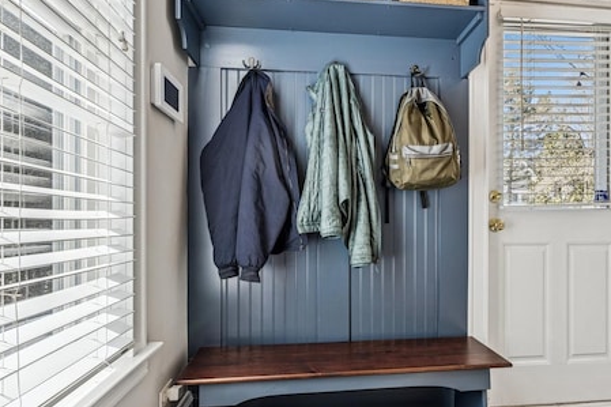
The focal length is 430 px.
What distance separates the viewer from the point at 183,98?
5.90 feet

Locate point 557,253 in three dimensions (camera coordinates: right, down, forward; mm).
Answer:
(1260, 252, 2030)

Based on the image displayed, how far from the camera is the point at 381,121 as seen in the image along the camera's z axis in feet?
6.28

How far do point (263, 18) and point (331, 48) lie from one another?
0.31 metres

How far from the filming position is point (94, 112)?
1169mm

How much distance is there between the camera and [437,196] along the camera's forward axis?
192 cm

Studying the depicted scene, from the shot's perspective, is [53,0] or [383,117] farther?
[383,117]

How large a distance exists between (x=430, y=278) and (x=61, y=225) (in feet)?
4.71

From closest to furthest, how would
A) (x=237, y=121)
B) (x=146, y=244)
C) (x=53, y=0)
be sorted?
(x=53, y=0), (x=146, y=244), (x=237, y=121)

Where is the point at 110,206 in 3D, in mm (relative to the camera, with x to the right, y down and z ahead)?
(-547, 10, 1295)

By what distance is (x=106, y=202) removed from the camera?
123 cm

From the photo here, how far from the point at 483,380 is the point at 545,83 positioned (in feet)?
4.74

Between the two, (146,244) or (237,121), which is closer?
(146,244)

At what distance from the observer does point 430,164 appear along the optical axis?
5.57ft

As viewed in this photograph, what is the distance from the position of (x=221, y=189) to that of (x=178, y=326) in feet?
1.86

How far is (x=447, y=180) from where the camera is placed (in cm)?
172

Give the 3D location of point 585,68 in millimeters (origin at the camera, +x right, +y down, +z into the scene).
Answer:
(1407, -677, 2054)

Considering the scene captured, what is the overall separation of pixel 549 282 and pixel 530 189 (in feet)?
1.55

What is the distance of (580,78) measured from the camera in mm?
2050

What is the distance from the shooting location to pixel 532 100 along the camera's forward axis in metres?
2.03

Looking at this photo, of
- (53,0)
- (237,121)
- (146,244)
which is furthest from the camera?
(237,121)

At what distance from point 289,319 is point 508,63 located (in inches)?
62.9
